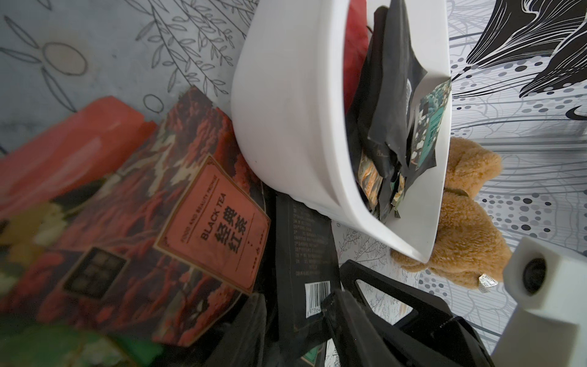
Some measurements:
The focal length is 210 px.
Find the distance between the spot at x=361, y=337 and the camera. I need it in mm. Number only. 65
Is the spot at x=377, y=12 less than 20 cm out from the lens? Yes.
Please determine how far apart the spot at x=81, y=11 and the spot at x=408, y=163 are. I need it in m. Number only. 0.206
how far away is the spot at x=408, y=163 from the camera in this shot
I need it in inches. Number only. 7.2
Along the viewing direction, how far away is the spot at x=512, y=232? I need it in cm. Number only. 56.4
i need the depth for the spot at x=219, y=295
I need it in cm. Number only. 7.8
